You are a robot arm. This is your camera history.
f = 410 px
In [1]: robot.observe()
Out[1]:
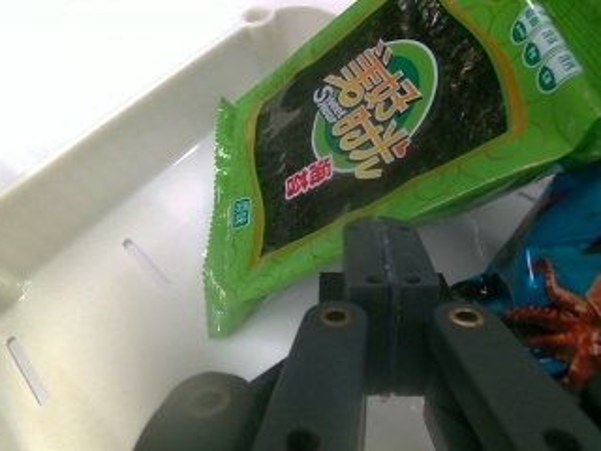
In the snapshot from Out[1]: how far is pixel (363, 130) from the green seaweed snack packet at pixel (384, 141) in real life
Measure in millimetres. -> 9
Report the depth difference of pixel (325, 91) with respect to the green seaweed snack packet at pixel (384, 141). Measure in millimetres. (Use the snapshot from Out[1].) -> 22
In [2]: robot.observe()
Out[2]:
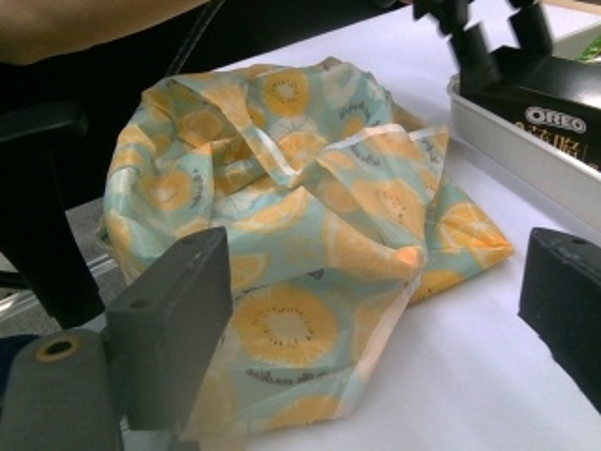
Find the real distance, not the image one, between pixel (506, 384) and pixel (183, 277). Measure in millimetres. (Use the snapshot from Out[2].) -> 164
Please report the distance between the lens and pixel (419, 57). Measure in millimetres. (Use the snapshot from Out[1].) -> 123
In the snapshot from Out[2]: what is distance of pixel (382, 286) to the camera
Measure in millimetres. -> 180
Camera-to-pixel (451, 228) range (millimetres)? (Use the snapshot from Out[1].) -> 152
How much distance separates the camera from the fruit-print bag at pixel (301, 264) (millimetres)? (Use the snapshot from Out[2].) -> 159
